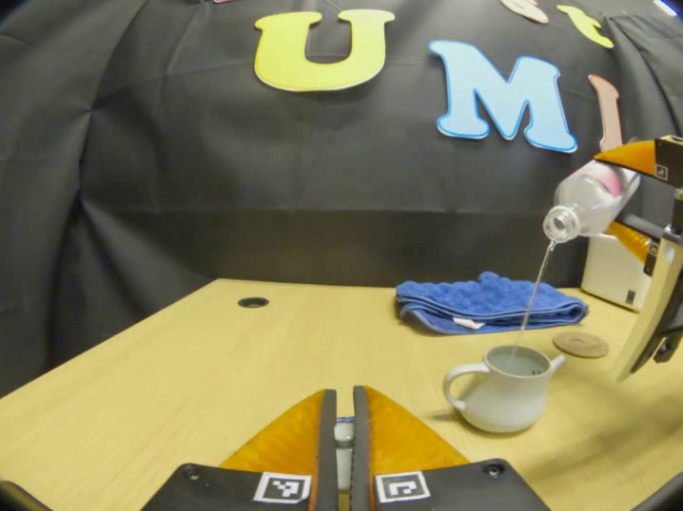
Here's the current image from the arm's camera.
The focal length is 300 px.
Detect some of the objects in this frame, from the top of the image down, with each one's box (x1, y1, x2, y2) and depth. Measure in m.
- yellow letter U: [254, 9, 395, 91], 0.553 m
- blue letter M: [428, 40, 577, 153], 0.545 m
- blue towel: [396, 272, 589, 334], 0.478 m
- round brown coaster: [553, 331, 609, 358], 0.333 m

